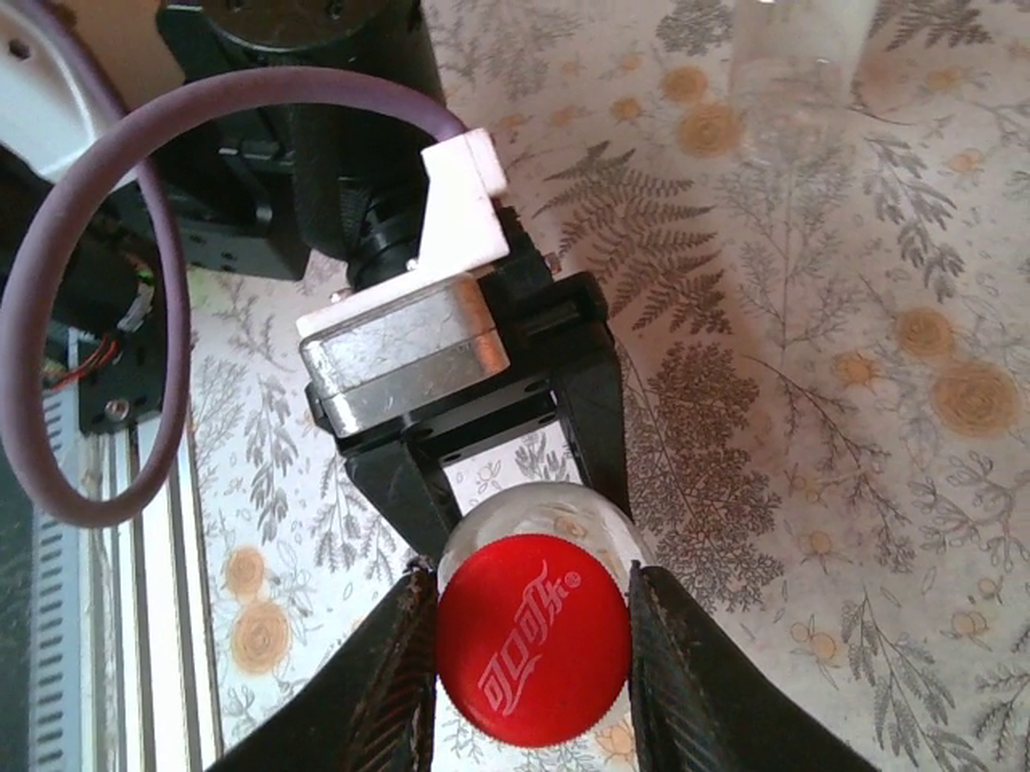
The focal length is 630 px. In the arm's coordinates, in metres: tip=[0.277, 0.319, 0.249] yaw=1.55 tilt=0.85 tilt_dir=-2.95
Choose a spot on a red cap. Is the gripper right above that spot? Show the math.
Red cap: pixel (531, 652)
Going straight down, the gripper lands at: (530, 601)
Error right in the image ≈ 0.001 m
Error up in the image ≈ -0.007 m
Image right, in the arm's axes = (cos(yaw), sin(yaw)) = (cos(1.55), sin(1.55)) = (0.021, 1.000)
Image up, in the arm's axes = (-sin(yaw), cos(yaw)) = (-1.000, 0.021)
Move = error right · image right + error up · image up = 0.001 · (0.021, 1.000) + (-0.007) · (-1.000, 0.021) = (0.007, 0.001) m
Target = tip + move = (0.277, 0.319) + (0.007, 0.001) = (0.284, 0.320) m
Length of the move = √(0.007² + 0.001²) = 0.007 m
Lined up (within 0.02 m)? 0.007 < 0.02, so yes
